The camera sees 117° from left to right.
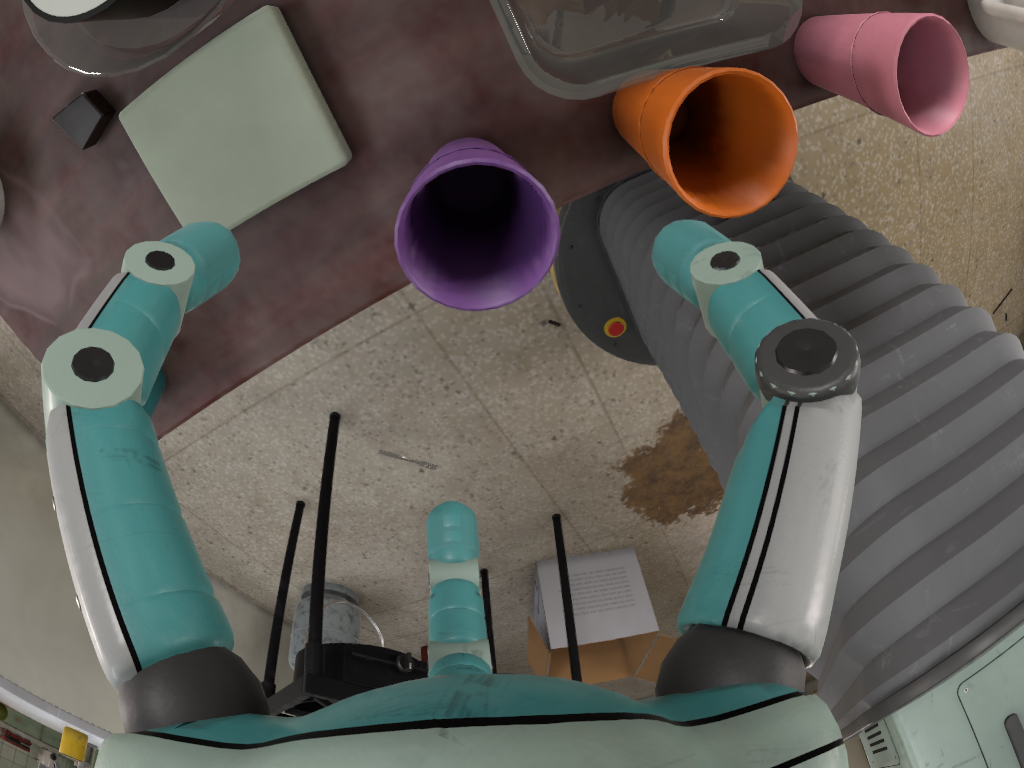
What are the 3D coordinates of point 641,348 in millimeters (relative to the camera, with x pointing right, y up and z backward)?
(277, 76, -1047)

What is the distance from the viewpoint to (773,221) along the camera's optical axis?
534mm

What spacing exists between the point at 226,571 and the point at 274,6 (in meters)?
2.241

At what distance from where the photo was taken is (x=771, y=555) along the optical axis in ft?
0.169

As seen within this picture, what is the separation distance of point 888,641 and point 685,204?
0.617 meters

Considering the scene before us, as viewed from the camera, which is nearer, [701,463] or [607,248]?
[607,248]

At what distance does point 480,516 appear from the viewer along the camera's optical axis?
1.741 m

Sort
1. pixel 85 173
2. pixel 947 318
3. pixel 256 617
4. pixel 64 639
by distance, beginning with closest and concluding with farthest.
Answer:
pixel 85 173 → pixel 947 318 → pixel 64 639 → pixel 256 617

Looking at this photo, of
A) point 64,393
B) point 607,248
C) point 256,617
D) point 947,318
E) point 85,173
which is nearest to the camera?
point 64,393

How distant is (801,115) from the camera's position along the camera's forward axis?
97.1 centimetres

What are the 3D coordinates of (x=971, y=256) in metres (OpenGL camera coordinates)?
(1.705, 0.473, -1.263)

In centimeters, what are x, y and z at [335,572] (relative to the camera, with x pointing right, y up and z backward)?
(-73.3, -78.3, -189.5)

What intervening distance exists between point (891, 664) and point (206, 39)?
586 mm

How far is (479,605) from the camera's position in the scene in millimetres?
146

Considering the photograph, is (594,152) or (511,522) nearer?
(594,152)

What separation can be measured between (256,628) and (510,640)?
1.325m

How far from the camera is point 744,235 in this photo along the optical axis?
0.542m

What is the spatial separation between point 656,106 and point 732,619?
9.00 inches

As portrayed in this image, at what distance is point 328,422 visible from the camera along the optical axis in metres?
1.398

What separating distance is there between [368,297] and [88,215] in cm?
24.0

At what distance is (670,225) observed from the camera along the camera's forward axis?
11.5cm

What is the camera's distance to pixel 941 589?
212 millimetres

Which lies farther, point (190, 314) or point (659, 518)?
point (659, 518)
